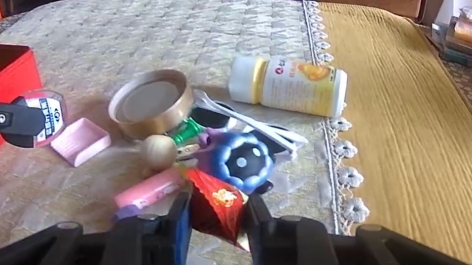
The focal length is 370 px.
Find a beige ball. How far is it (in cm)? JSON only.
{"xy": [158, 152], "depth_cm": 27.0}
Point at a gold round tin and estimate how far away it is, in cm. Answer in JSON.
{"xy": [155, 108], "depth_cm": 31.2}
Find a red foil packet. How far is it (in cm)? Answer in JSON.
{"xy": [219, 206], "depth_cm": 12.1}
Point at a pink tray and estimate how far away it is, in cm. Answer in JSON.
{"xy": [83, 142], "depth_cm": 31.5}
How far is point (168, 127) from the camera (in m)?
0.300
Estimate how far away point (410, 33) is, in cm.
51.6
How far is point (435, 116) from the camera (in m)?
0.342
